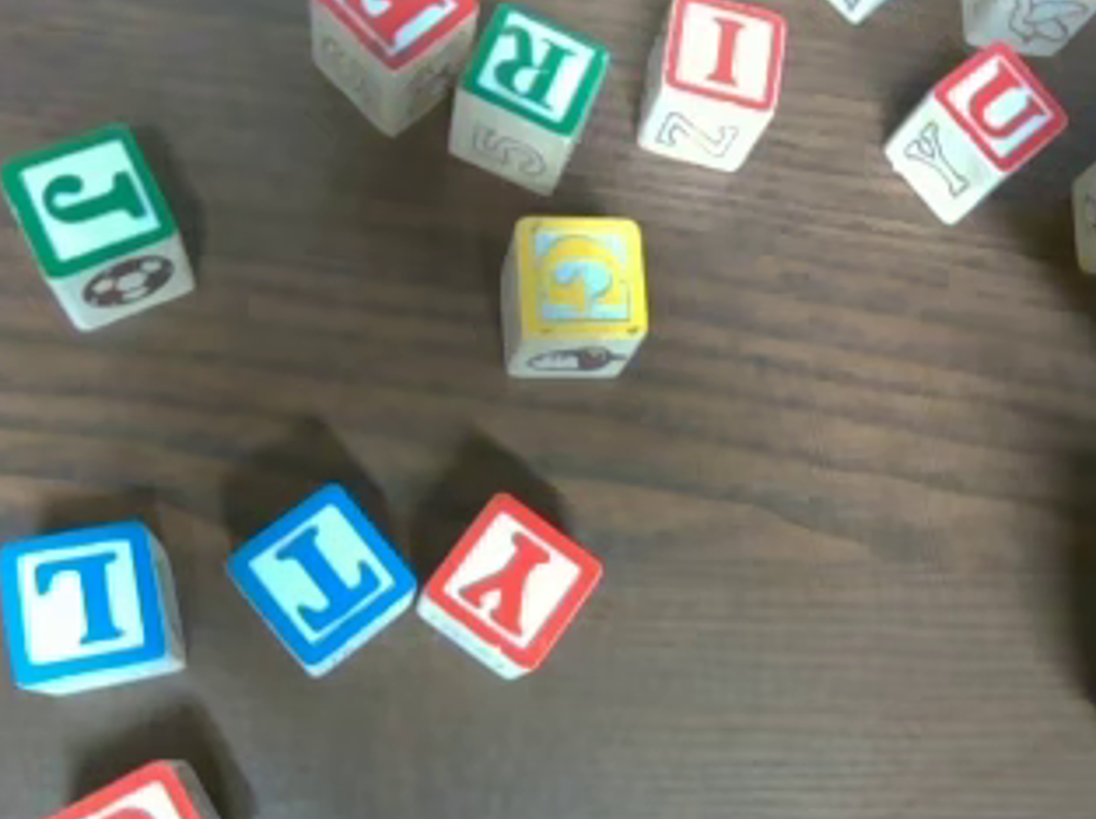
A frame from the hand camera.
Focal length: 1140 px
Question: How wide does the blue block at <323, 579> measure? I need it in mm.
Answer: 30

